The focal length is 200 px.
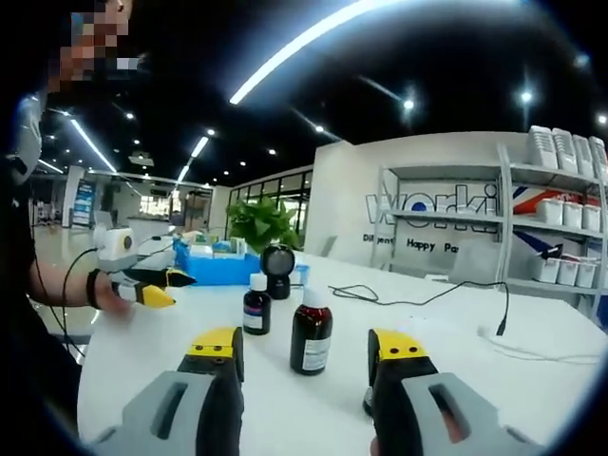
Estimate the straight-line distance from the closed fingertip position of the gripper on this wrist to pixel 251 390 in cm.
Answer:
14.2

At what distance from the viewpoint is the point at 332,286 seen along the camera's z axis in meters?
0.658

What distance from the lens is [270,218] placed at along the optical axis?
0.854 metres

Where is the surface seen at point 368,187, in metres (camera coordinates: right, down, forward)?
(0.892, -0.751, 3.051)

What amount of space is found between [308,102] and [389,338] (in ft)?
10.462

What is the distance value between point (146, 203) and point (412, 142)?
22.523 feet

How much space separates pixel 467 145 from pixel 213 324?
9.897 ft

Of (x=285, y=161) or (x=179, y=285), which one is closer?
(x=179, y=285)

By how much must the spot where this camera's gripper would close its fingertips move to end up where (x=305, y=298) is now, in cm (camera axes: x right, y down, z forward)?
(-1.8, 1.5, 8.7)

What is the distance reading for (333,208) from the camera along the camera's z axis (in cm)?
333.1

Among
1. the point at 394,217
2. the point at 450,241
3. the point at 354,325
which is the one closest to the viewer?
the point at 354,325

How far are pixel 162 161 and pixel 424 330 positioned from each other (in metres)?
7.109

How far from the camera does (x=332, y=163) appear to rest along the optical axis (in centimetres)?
343.5

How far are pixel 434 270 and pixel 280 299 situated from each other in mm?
2306

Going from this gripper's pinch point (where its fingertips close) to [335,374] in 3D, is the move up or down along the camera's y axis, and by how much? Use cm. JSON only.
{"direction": "down", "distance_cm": 12.3}

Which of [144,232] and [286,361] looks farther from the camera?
[144,232]

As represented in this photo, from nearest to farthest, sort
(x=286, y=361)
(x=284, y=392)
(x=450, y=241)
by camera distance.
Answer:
(x=284, y=392) < (x=286, y=361) < (x=450, y=241)

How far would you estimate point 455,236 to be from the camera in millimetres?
2032

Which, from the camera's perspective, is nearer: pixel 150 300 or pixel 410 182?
pixel 150 300

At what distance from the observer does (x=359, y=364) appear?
233mm

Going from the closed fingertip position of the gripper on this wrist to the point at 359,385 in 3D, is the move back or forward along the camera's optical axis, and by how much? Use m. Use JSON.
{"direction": "forward", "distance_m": 0.061}

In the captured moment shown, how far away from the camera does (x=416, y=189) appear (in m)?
2.449

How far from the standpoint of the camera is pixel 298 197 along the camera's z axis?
16.199ft

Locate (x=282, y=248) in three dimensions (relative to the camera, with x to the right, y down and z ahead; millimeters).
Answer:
(-73, 34, 496)

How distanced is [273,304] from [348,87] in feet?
8.894

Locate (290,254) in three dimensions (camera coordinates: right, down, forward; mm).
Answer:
(-54, 48, 497)

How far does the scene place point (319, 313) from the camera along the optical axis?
211mm
